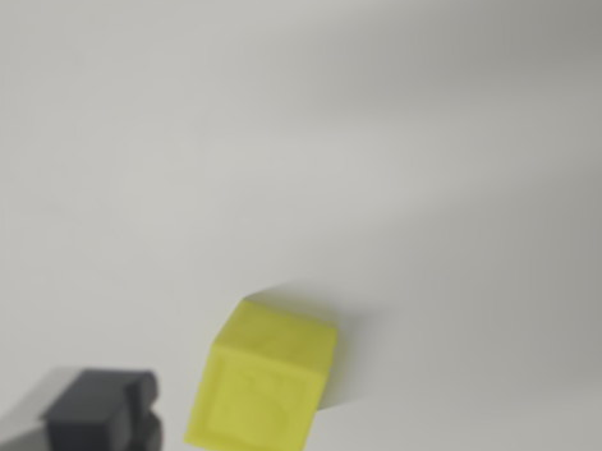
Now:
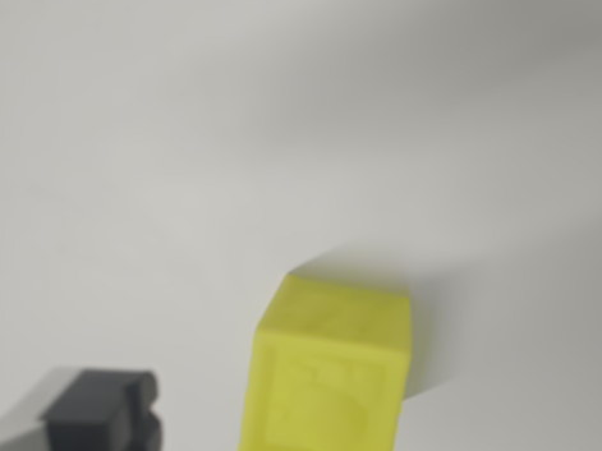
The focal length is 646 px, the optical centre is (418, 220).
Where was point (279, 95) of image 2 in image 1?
[255, 162]
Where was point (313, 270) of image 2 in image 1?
[264, 298]
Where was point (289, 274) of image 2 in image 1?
[244, 299]
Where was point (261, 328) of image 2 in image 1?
[216, 343]
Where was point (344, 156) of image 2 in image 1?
[299, 214]
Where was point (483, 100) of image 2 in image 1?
[412, 187]
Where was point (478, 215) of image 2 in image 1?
[398, 272]
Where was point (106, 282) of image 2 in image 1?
[96, 287]
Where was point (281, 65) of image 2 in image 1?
[260, 140]
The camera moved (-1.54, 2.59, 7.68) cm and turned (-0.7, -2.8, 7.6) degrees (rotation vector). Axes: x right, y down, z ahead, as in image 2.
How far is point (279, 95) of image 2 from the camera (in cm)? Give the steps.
Same point in image 1: (255, 162)
Lens distortion: small
With the camera's turn undone = (255, 162) rotated by (0.7, 2.8, -7.6) degrees = (281, 175)
Disparity in y = 175 − 95 = 80 px
Pixels from centre = 175 − 220 = -45 px
Depth = (focal length × move down − pixels from centre × move ahead) / disparity = (646 × 2.59 − (-45) × 7.68) / 80 = (1673.14 − (-345.6)) / 80 = 2018.74 / 80 = 25.2 cm
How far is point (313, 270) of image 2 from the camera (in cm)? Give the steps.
Same point in image 1: (264, 298)
Lens distortion: small
With the camera's turn undone = (264, 298) rotated by (0.7, 2.8, -7.6) degrees = (308, 307)
Disparity in y = 307 − 270 = 37 px
Pixels from centre = 307 − 220 = 87 px
Depth = (focal length × move down − pixels from centre × move ahead) / disparity = (646 × 2.59 − 87 × 7.68) / 37 = (1673.14 − 668.16) / 37 = 1004.98 / 37 = 27.2 cm
